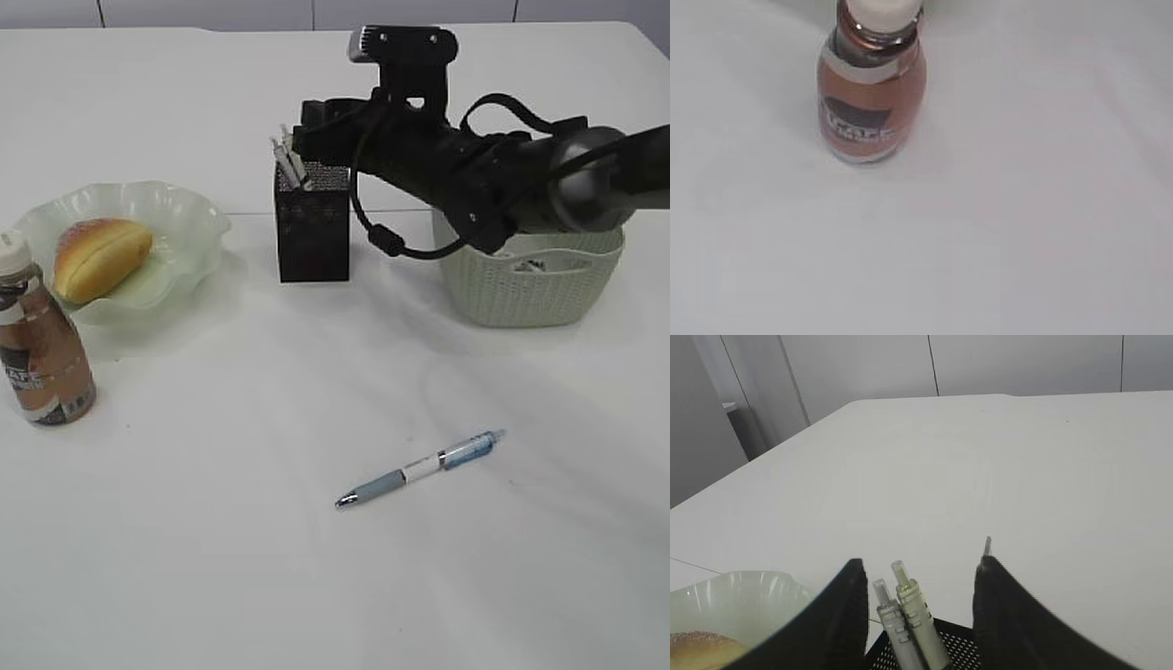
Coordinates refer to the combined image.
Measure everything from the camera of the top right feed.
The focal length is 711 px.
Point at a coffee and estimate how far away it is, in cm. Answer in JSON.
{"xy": [873, 66], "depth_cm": 32.5}
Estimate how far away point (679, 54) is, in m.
0.440
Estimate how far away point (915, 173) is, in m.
0.445
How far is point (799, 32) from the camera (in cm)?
45.0
